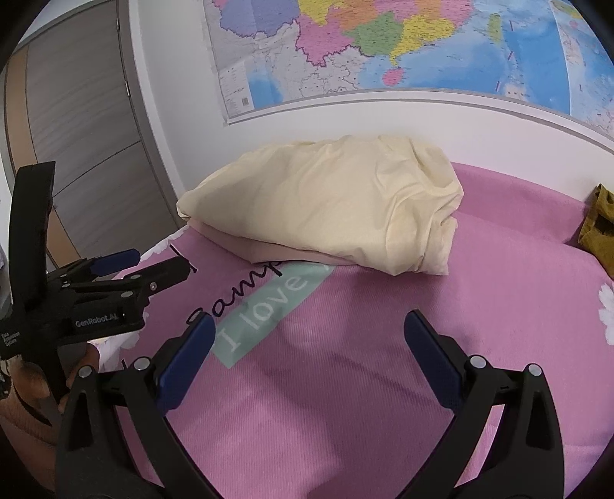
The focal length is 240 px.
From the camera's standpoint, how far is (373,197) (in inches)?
7.29

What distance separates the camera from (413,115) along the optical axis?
0.908 ft

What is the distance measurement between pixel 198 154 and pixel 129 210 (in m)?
0.548

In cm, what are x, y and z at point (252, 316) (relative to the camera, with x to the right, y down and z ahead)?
(-4.7, 5.5, 19.8)

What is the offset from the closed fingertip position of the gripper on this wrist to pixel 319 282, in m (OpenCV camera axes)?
(0.010, -0.009, 0.084)

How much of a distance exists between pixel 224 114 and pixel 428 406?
0.726m

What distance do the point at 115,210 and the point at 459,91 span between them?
136.5 centimetres

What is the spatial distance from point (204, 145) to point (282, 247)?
72.7 cm

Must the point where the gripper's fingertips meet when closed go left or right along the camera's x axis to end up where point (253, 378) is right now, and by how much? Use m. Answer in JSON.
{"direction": "left", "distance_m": 0.039}

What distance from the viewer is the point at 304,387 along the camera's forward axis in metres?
0.138

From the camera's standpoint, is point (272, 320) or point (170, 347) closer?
point (170, 347)

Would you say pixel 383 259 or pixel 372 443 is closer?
pixel 372 443

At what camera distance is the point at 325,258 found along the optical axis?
218 millimetres

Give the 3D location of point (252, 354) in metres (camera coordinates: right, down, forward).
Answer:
(-0.042, 0.078, 0.166)

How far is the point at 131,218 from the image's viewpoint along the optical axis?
3.284 feet

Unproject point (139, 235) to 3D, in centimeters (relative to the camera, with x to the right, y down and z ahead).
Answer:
(-90.4, -8.8, 106.1)

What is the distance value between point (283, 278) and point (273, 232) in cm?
4.7

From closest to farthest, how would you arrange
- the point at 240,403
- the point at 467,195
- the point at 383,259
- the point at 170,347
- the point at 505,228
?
the point at 170,347 < the point at 240,403 < the point at 383,259 < the point at 505,228 < the point at 467,195

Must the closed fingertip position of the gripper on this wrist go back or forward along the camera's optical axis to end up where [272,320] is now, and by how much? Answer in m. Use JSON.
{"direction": "forward", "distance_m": 0.061}

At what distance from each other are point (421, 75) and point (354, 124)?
14.9 cm

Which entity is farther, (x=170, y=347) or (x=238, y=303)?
(x=238, y=303)

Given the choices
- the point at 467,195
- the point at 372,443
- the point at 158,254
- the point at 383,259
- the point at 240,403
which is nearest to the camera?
the point at 372,443

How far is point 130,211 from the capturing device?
985mm

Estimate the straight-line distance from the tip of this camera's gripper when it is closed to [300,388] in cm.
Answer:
5.3

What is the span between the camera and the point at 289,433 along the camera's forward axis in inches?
4.46

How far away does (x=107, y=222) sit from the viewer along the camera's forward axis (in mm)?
888

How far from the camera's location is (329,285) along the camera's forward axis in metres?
0.207
